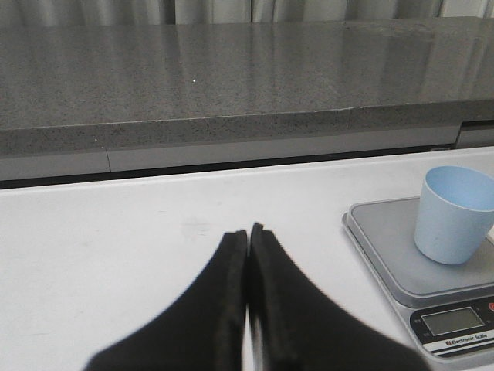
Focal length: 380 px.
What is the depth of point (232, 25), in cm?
104.1
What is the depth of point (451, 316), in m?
0.359
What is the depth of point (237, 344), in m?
0.075
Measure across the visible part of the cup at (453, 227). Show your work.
Physical span ≈ 9.8 cm
Edges: (448, 263), (463, 168)
Apparent span = √((463 − 448)² + (263 − 168)²) = 96 px
